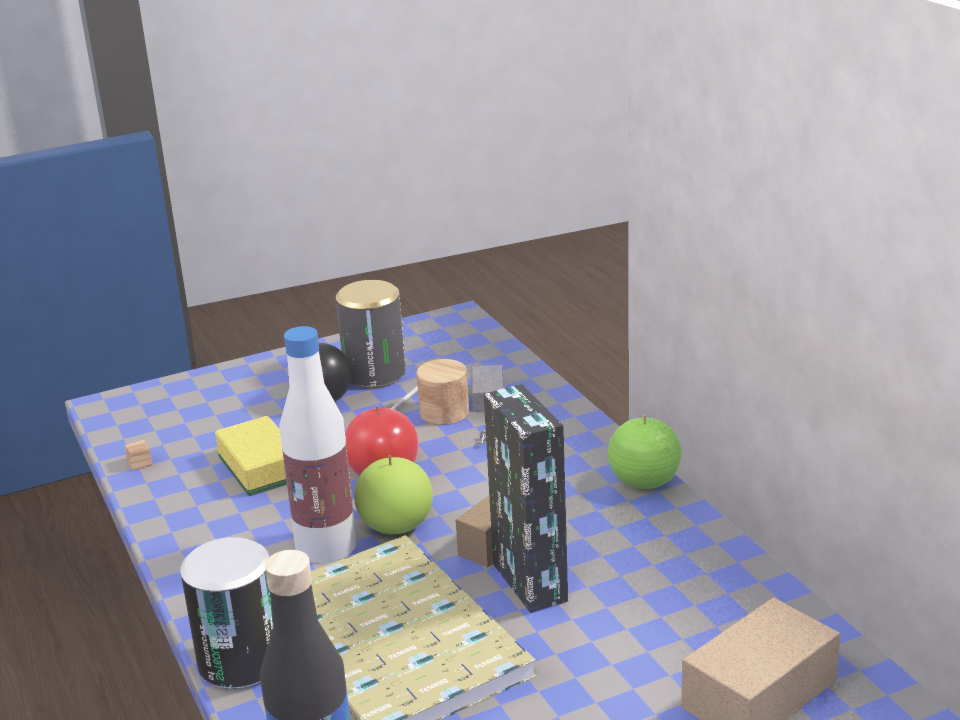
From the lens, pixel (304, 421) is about 1.31 m away.
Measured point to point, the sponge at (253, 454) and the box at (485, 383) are 0.28 m apart.
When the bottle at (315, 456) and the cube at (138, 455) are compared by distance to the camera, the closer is the bottle.
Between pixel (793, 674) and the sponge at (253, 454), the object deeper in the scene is the sponge at (253, 454).
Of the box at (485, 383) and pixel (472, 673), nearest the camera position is pixel (472, 673).
